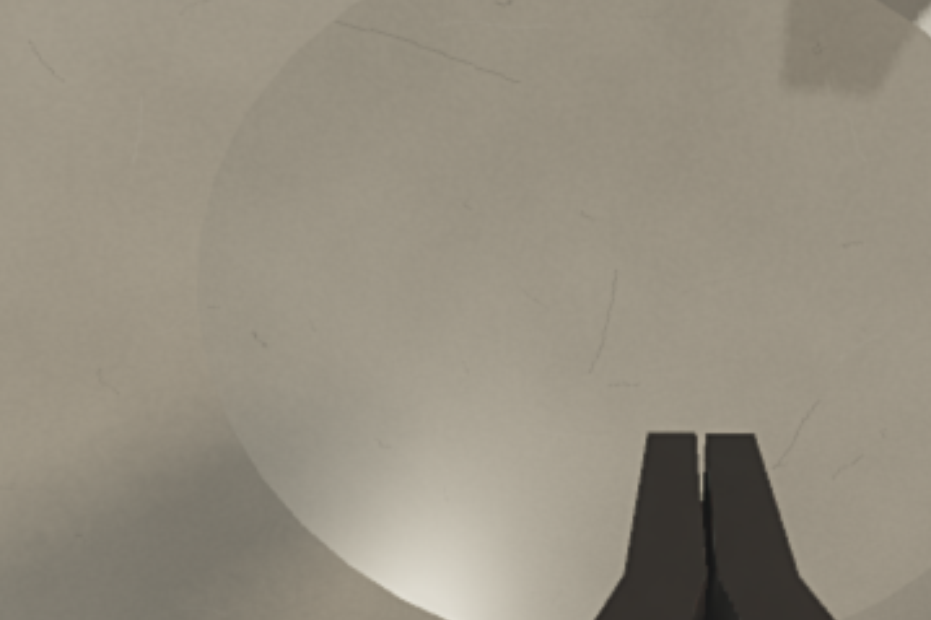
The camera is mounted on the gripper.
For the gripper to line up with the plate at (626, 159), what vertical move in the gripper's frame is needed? up 2.5 centimeters
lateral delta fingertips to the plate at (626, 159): left 0.7 centimeters
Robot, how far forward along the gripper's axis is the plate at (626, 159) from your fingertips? approximately 3.3 centimeters
